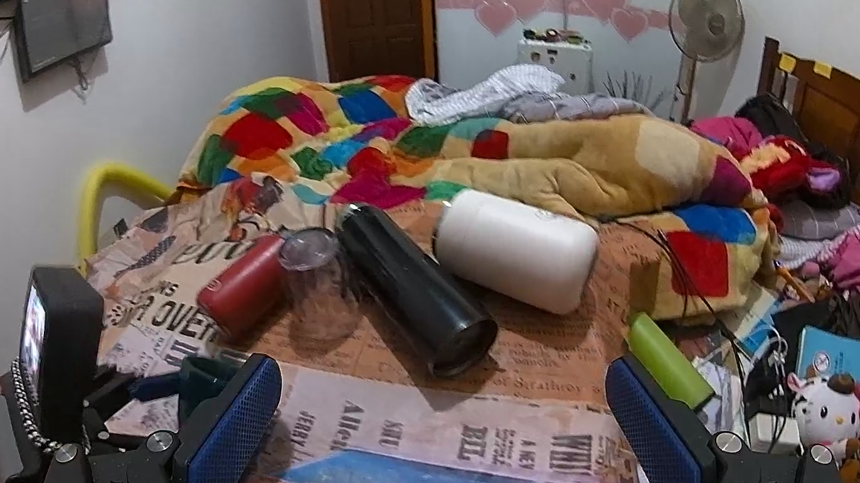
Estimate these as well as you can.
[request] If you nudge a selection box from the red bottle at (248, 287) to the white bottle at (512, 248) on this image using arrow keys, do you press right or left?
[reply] right
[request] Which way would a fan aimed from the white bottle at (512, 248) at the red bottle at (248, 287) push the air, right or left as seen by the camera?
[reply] left
